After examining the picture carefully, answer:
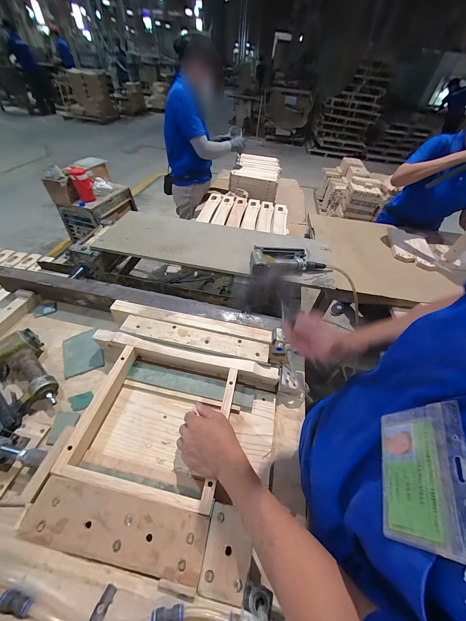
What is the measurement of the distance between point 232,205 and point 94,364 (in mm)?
1018

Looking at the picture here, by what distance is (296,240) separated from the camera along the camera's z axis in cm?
84.4

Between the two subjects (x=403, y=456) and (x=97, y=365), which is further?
(x=97, y=365)

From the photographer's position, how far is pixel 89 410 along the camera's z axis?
46.7cm

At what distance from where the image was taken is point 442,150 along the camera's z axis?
1.02 m

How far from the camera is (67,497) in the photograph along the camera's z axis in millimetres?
371

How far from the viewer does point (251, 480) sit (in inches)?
13.71

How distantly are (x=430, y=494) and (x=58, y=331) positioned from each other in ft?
2.70

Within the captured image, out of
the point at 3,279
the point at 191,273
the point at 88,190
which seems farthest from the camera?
the point at 88,190

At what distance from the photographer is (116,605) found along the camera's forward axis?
29.2cm

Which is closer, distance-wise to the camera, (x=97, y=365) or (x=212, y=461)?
(x=212, y=461)

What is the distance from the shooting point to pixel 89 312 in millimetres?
705

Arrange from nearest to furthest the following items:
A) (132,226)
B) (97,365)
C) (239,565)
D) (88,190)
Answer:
(239,565), (97,365), (132,226), (88,190)

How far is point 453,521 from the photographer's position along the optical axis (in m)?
0.15

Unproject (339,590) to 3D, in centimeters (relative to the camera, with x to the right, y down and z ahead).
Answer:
(10.9, 28.5, 22.8)

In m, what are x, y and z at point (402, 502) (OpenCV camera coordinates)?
(0.140, 0.160, 0.186)

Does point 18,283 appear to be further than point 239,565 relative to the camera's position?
Yes

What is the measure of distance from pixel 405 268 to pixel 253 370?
3.141 feet

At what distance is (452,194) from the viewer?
1094 millimetres

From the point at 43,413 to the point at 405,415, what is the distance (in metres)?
0.68

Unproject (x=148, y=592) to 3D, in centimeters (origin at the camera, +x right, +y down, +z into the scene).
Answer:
(-11.4, 38.2, 30.3)

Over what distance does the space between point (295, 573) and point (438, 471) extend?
19.6 centimetres

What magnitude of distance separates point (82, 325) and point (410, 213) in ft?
5.27
